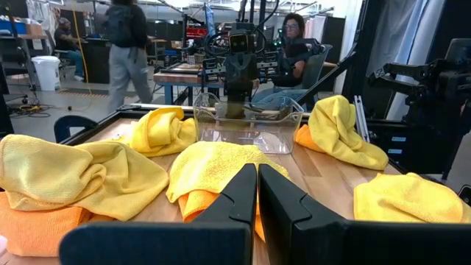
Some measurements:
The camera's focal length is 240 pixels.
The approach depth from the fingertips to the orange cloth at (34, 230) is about 11.3 cm.
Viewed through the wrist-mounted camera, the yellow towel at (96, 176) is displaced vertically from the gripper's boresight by 11.2 cm down.
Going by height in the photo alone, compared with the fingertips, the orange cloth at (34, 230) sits lower.
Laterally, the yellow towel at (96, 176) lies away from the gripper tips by 20.8 cm to the left.
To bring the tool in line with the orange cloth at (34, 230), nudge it left.
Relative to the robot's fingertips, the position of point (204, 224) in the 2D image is lower.
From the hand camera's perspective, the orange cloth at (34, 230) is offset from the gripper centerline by 13.5 cm down.
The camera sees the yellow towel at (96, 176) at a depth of 33.1 cm.
